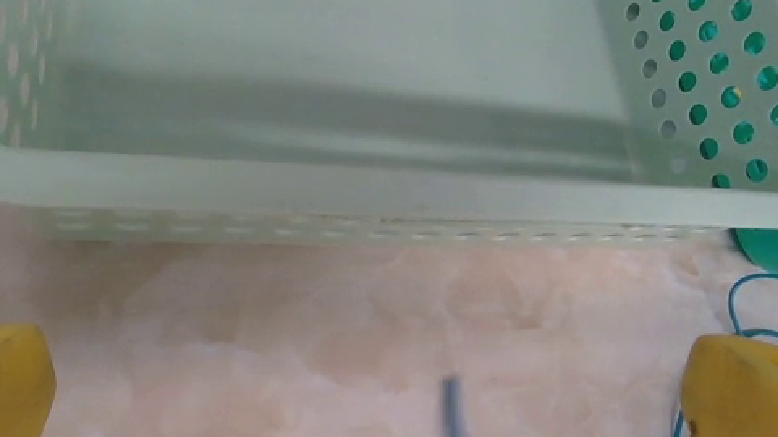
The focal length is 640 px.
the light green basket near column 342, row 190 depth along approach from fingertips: 0.05 m
